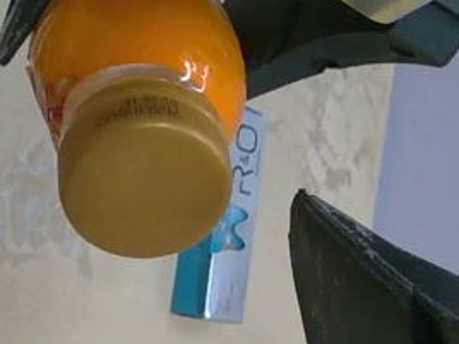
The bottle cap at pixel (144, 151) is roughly 0.038 metres across.
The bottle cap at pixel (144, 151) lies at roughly 0.146 metres from the camera.
